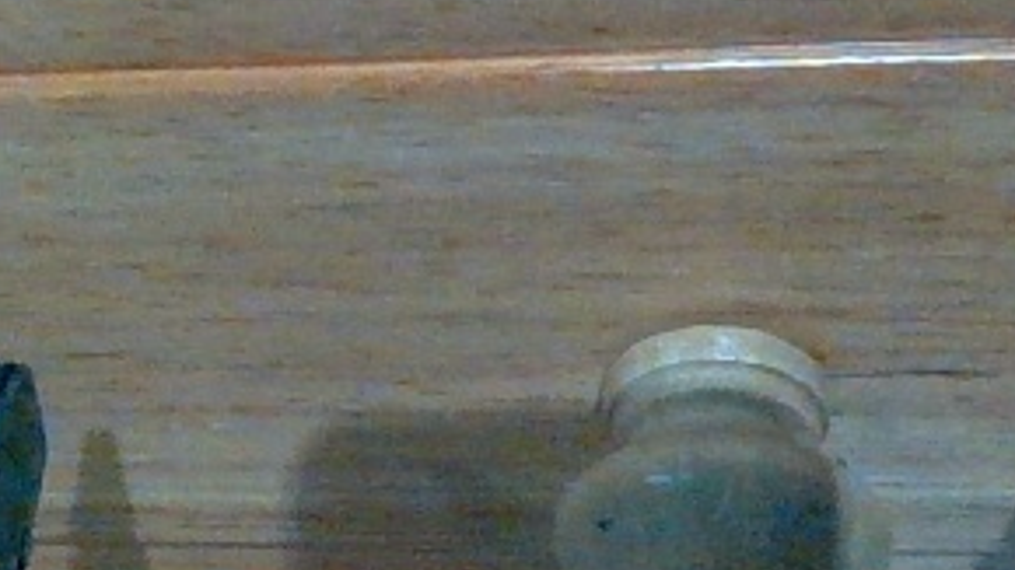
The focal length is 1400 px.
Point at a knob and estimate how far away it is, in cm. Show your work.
Location: (719, 508)
Edge pixels: (556, 562), (829, 444)
Size in the image = √((829 − 556)² + (562 − 444)²) = 297 px
Real size ≈ 2.3 cm
Distance from the camera = focal length × real size / size in the image = 1400 × 2.3 / 297 = 10.8 cm
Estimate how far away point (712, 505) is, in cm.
10.6
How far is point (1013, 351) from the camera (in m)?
0.11
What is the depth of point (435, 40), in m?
0.10
